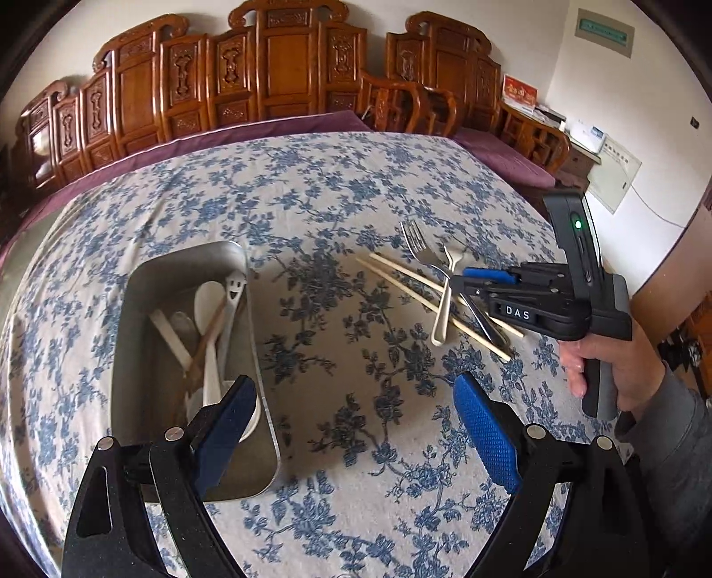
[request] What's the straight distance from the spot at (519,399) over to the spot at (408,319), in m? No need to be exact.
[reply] ~0.14 m
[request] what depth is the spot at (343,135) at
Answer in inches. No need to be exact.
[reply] ~22 in
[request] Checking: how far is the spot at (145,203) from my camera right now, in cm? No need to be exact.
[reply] ~35 cm
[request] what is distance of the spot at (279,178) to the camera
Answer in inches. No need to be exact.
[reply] ~16 in
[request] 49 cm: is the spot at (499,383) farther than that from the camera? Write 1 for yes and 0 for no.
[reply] 0
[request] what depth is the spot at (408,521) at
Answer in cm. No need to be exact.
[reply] ~15 cm
